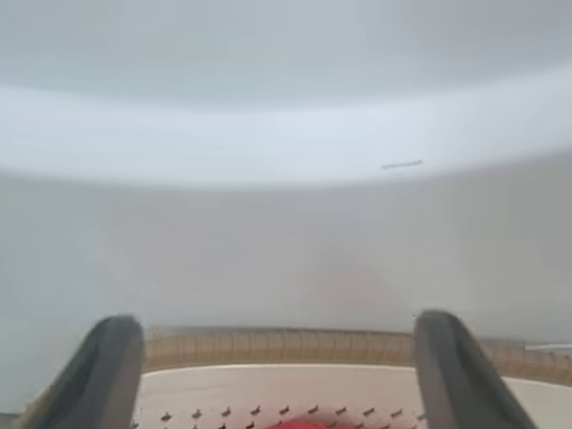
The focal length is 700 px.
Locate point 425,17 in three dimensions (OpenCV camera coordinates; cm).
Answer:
(3.3, -4.5, 16.2)

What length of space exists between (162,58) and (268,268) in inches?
3.28

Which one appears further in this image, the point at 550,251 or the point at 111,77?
the point at 550,251

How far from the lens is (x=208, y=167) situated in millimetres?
184

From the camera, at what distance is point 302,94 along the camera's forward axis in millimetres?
179

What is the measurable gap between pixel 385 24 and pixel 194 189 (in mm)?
65

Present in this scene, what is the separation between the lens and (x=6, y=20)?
0.513 ft

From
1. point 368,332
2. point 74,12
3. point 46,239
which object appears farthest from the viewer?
point 368,332

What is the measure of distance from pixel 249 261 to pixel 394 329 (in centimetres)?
8.0

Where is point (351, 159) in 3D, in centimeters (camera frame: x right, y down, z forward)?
(1.8, -1.4, 18.4)

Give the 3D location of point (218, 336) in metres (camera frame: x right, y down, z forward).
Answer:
(-0.025, 0.047, 0.260)

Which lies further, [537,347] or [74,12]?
[537,347]

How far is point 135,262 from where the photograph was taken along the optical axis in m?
0.22

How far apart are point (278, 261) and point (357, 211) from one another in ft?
0.12

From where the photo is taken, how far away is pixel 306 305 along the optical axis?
0.823 feet

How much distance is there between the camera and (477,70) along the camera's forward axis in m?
0.17

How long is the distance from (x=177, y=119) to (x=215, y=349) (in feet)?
0.35

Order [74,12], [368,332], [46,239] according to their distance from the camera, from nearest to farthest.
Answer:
[74,12]
[46,239]
[368,332]

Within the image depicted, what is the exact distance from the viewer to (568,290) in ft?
0.82

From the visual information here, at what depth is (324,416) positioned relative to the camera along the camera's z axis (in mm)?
299

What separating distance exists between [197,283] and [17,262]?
5.8cm

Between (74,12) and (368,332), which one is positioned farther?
(368,332)

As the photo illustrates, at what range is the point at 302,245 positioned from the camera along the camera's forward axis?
0.21 metres
